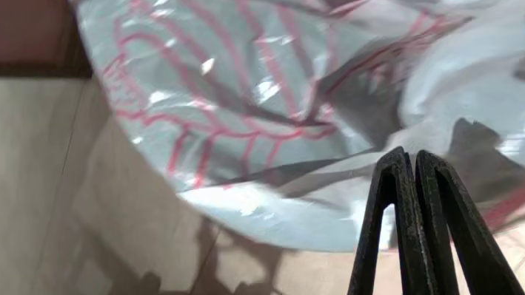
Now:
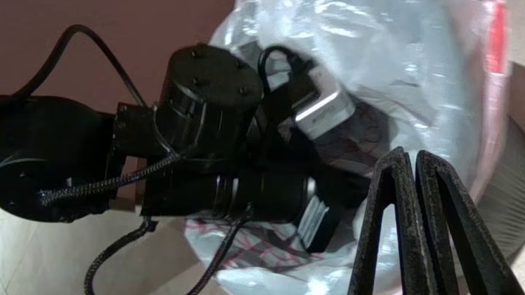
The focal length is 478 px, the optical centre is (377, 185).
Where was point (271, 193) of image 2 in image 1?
moved
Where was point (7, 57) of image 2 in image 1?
out of view
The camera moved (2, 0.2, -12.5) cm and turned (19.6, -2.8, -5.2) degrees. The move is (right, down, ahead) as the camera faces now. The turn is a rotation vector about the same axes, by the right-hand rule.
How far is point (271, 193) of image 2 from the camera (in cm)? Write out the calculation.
Match in image 1: it moved, so can't triangulate
Estimated depth ≈ 31.2 cm
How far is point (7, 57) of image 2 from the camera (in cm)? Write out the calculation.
Match in image 1: out of view, so can't triangulate
Estimated depth ≈ 56.7 cm
